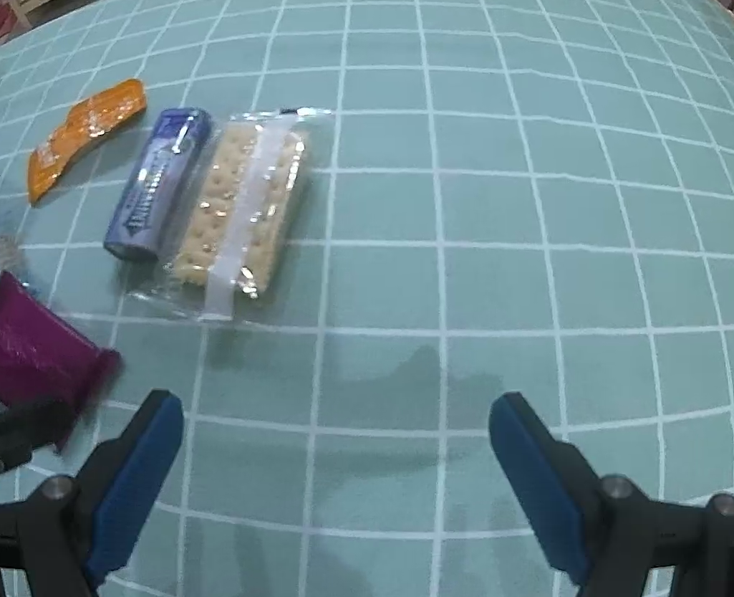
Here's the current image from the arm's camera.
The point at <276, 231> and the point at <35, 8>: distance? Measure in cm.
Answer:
Approx. 181.7 centimeters.
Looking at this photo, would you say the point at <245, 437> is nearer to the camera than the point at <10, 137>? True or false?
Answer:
True.
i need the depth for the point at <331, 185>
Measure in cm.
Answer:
Approx. 19.3 centimeters.
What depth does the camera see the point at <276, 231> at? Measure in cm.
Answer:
Approx. 17.0 centimeters.
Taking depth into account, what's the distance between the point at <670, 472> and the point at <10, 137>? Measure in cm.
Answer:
Approx. 44.4 centimeters.
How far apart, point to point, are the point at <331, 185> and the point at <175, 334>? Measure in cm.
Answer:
Approx. 9.5 centimeters.
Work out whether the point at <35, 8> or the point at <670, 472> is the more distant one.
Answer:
The point at <35, 8>.
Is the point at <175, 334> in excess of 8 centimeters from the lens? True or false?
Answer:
True.
